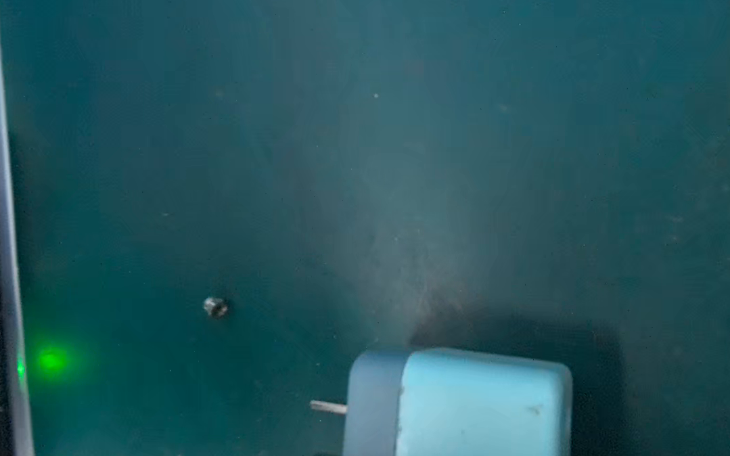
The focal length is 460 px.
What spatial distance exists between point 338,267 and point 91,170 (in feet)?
0.379

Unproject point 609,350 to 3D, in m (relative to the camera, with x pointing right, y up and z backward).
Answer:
(0.056, -0.026, -0.093)

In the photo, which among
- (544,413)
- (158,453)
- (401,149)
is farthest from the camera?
(158,453)

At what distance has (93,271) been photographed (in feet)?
0.617

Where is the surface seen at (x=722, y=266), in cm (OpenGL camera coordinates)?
(7.7, -0.7, -8.5)

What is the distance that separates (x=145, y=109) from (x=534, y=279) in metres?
0.154

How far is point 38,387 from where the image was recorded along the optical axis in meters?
0.190

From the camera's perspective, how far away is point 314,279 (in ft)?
0.456

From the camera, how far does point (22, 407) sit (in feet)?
0.628

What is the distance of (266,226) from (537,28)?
0.096 meters

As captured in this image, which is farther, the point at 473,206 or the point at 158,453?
the point at 158,453

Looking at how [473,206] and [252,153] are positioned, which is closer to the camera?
[473,206]

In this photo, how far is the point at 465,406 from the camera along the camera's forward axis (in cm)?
8.3

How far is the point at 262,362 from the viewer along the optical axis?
0.143 metres

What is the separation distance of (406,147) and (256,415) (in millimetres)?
85

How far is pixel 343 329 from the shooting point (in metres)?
0.131

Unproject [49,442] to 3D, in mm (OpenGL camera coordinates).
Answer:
(-107, -71, -182)

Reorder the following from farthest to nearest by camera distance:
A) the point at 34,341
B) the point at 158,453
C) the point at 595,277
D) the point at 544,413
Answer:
the point at 34,341, the point at 158,453, the point at 595,277, the point at 544,413

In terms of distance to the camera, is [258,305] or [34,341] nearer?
[258,305]

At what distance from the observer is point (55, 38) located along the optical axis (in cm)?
22.7

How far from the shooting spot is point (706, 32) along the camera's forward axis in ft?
0.314
